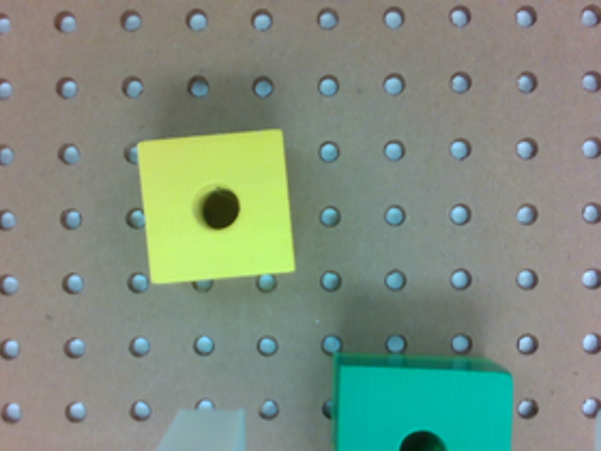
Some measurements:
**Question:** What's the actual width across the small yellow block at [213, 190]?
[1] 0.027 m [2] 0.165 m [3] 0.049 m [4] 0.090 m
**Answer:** [3]

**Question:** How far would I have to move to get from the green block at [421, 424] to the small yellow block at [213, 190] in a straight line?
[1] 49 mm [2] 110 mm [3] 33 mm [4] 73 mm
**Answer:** [2]

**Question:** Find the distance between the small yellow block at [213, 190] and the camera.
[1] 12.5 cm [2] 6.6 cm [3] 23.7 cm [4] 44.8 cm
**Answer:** [3]

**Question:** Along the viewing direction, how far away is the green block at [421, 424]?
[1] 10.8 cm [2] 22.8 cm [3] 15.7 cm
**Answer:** [2]

